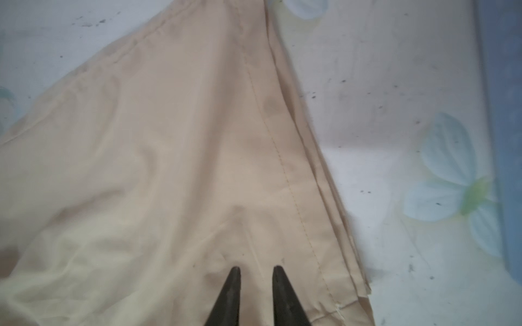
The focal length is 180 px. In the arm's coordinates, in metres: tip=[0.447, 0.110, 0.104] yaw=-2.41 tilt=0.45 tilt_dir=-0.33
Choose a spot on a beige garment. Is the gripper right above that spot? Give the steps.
Beige garment: at (165, 180)
Spot straight below the gripper: (273, 223)
Gap right in the picture: about -0.106 m
Gap up in the picture: about 0.036 m
Picture right, in the arm's axes = (cos(yaw), sin(yaw)) = (cos(-2.41), sin(-2.41)) = (-0.744, -0.668)
Picture up, in the arm's axes = (-sin(yaw), cos(yaw)) = (0.668, -0.744)
Move = gap right * picture right + gap up * picture up = -0.106 * (-0.744, -0.668) + 0.036 * (0.668, -0.744) = (0.103, 0.044) m
Target = tip + move = (0.447, 0.110) + (0.103, 0.044) = (0.550, 0.154) m
Distance to move = sqrt(0.103^2 + 0.044^2) = 0.112 m
Lined up (within 0.02 m)? 0.112 >= 0.02, so no
